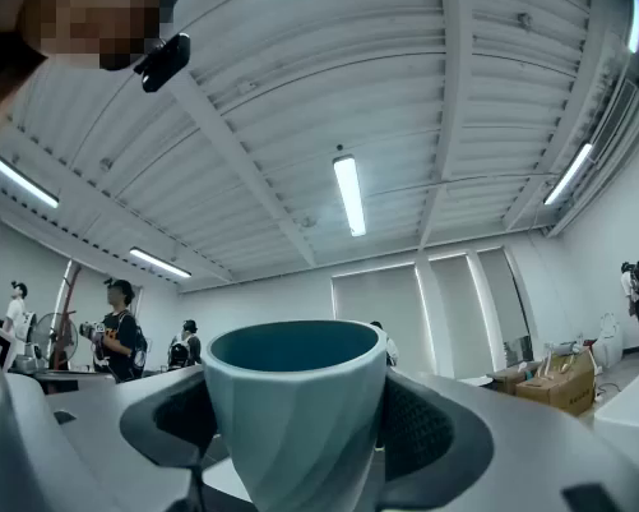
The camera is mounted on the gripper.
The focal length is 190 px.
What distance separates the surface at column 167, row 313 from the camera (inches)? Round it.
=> 175 in
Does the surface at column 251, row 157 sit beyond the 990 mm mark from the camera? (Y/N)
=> Y
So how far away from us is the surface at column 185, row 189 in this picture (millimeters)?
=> 2162 mm
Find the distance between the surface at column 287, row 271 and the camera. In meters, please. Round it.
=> 4.19 m
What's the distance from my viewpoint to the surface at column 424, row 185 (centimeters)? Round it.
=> 227 cm
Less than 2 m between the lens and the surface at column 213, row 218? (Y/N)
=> N
